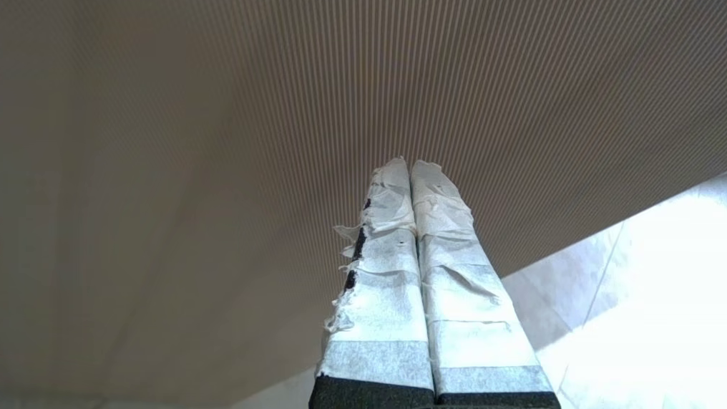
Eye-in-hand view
more remote of the spot at pixel (x=266, y=405) and the spot at pixel (x=554, y=337)	the spot at pixel (x=554, y=337)
which farther the spot at pixel (x=685, y=247) vs the spot at pixel (x=662, y=359)	the spot at pixel (x=685, y=247)
measured distance the spot at pixel (x=708, y=252) to the spot at pixel (x=636, y=386)	0.95 m
nearer to lens (the spot at pixel (x=708, y=252) / the spot at pixel (x=636, y=386))	the spot at pixel (x=636, y=386)
the spot at pixel (x=554, y=337) / the spot at pixel (x=662, y=359) distance	0.41 m
distance camera to the spot at pixel (x=663, y=392)	1.29 m
